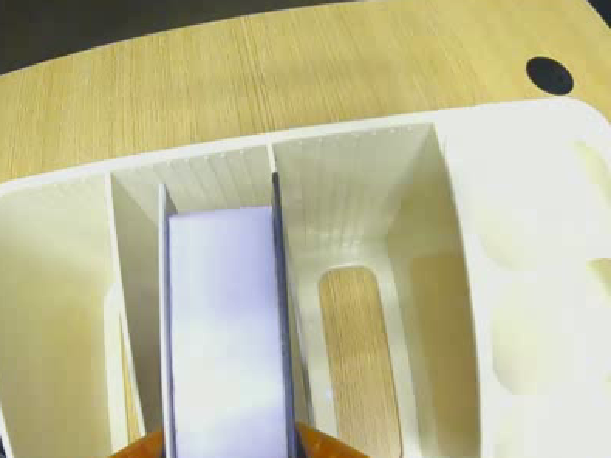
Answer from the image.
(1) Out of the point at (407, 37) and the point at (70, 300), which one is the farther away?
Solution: The point at (407, 37)
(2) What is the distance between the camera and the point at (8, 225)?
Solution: Approximately 24.3 centimeters
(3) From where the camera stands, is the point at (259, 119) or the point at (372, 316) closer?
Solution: The point at (372, 316)
